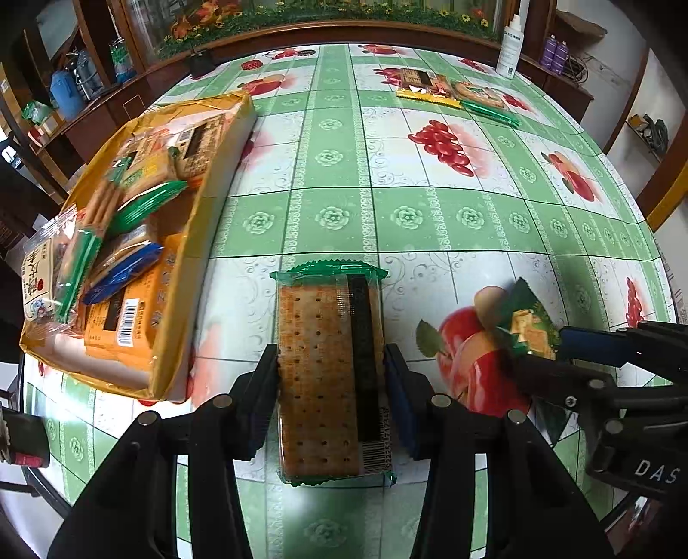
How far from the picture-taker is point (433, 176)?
0.624 feet

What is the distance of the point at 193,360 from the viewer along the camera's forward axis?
0.448ft

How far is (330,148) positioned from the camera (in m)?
0.212

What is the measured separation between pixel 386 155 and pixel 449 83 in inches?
8.16

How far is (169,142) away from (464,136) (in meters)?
0.326

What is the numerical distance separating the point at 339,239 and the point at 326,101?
0.205 metres

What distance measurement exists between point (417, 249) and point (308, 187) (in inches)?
3.62

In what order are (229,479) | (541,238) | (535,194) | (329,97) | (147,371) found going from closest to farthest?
(229,479)
(147,371)
(541,238)
(535,194)
(329,97)

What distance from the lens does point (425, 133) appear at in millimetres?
220

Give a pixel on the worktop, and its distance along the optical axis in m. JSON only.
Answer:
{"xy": [430, 215], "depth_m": 0.173}

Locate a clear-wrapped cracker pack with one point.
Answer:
(329, 374)

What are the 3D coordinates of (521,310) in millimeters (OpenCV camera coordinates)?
(103, 16, 117)

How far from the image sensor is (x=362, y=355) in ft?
0.351

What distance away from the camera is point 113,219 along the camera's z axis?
11.8 cm

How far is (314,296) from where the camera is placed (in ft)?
0.389

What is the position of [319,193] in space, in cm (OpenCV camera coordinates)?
(-0.8, -6.5, 18.7)

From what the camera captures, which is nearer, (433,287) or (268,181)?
(433,287)

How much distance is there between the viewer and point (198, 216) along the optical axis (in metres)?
0.144

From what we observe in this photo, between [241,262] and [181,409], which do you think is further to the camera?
[241,262]

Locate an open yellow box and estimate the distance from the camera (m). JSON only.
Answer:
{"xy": [181, 275], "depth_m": 0.129}
